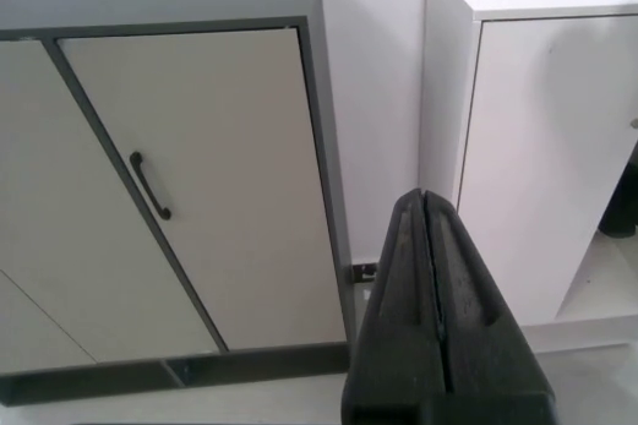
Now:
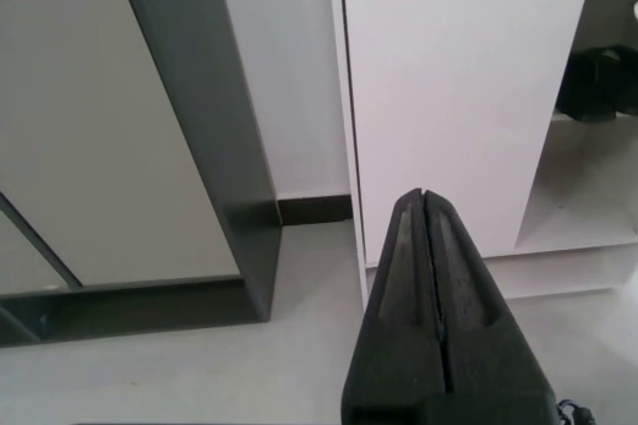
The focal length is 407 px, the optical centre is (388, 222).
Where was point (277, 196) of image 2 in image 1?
[352, 261]
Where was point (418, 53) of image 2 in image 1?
[508, 217]
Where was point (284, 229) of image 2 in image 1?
[357, 286]
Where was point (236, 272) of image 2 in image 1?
[345, 339]
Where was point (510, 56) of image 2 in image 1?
[568, 215]
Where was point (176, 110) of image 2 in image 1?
[338, 251]
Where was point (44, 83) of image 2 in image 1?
[256, 240]
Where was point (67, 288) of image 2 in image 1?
[218, 352]
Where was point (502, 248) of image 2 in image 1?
[544, 318]
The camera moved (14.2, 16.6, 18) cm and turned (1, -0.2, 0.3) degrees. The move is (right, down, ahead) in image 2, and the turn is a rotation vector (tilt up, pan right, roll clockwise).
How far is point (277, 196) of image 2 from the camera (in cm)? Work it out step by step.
Match in image 1: (352, 261)
Lens distortion: small
Corrected for the turn = (352, 261) rotated by (-1, 0.2, -0.3) degrees = (354, 268)
Shift in x = 354 - 277 = 77 px
Pixels from centre = 354 - 388 = -34 px
Depth = (focal length * move right - pixels from centre * move ahead) / shift = (407 * 14.2 - (-34) * 18) / 77 = (5779.4 - (-612)) / 77 = 6391.4 / 77 = 83.0 cm
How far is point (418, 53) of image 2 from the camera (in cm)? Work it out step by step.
Match in image 1: (508, 217)
Lens distortion: small
Corrected for the turn = (508, 217) rotated by (-1, 0.2, -0.3) degrees = (510, 223)
Shift in y = 223 - 53 = 170 px
Pixels from centre = 223 - 222 = 1 px
Depth = (focal length * move down - pixels from centre * move ahead) / shift = (407 * 16.6 - 1 * 18) / 170 = (6756.2 - 18) / 170 = 6738.2 / 170 = 39.6 cm
